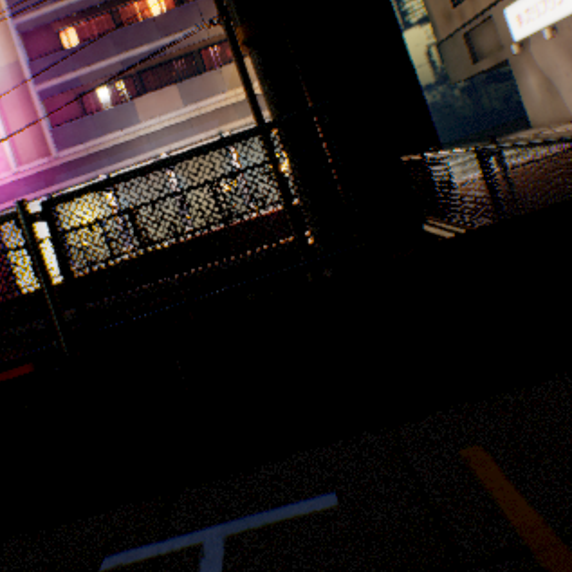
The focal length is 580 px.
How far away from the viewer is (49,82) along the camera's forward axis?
2318cm

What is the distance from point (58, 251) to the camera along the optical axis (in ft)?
14.2

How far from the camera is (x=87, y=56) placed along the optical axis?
75.7 feet

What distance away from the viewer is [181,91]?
2360 centimetres

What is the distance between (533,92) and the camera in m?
25.4

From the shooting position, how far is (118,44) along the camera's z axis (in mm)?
23031

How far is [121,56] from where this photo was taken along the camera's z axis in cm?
2316

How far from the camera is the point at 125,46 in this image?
23065mm

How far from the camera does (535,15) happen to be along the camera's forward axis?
22.2 meters
